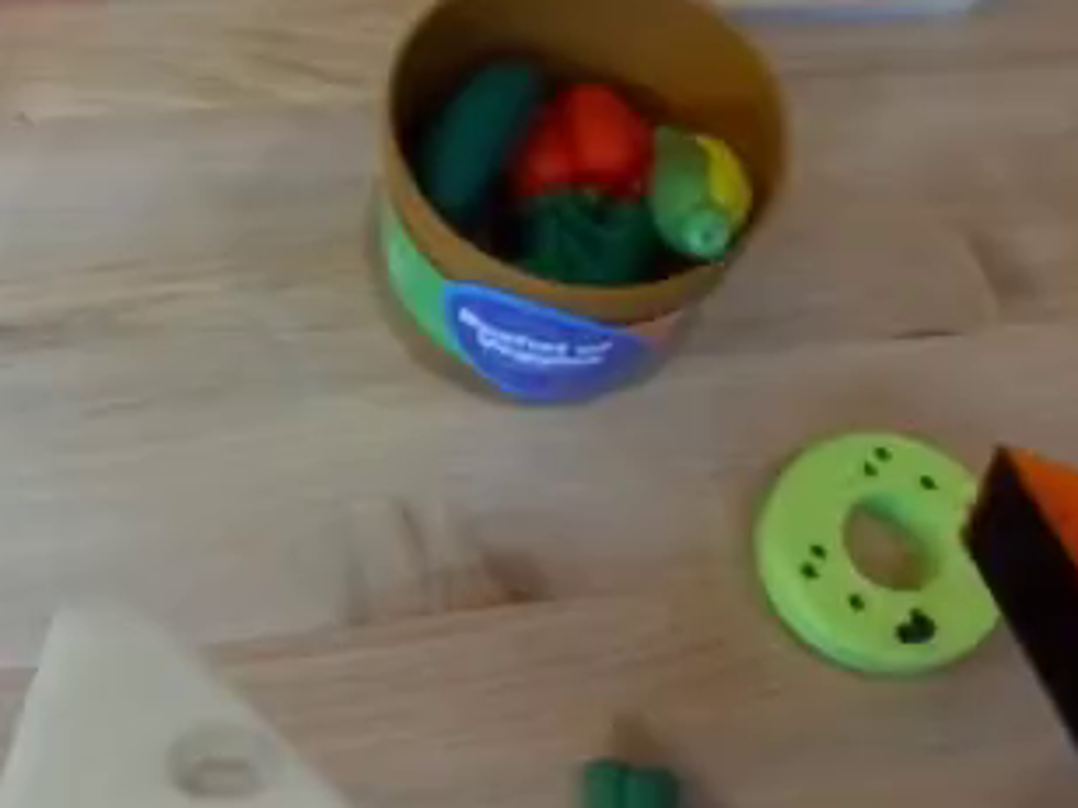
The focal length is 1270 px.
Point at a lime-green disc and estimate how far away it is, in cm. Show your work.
Position in the image: (883, 627)
Edges: (850, 434), (890, 672)
Span in pixels = √((890 − 850)² + (672 − 434)²) = 241 px
Physical span ≈ 8.7 cm
Depth = focal length × physical span ÷ span in pixels = 1270 × 8.7 ÷ 241 = 45.8 cm
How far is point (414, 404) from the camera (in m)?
0.481
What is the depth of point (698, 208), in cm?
40.0
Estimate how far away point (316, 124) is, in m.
0.533
